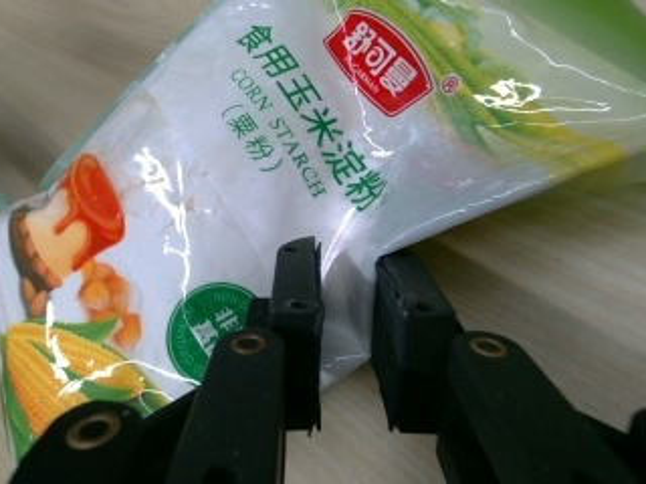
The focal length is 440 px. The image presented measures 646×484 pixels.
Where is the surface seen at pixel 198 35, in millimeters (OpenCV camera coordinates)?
(-35, -58, 121)

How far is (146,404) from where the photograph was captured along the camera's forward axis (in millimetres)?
94

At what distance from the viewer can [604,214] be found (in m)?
0.113

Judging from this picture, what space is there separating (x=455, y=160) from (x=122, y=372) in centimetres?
8.7

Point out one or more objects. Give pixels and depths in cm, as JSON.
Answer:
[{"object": "bag", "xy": [275, 182], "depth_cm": 9.6}]

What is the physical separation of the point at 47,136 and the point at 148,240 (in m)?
0.157

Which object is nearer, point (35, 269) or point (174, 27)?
point (35, 269)

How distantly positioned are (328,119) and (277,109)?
12 millimetres

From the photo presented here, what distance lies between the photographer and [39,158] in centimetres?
21.2

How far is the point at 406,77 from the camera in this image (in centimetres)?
10.2

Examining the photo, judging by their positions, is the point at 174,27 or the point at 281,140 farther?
the point at 174,27

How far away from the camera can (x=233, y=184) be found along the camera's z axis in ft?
0.309

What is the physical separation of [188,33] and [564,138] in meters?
0.102

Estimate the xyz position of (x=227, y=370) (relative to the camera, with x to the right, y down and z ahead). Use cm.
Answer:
(-1.3, 1.8, 6.0)

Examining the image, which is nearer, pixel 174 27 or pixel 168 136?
pixel 168 136

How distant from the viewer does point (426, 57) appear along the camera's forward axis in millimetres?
100

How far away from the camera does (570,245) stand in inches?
4.46

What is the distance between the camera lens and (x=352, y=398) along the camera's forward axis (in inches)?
4.74
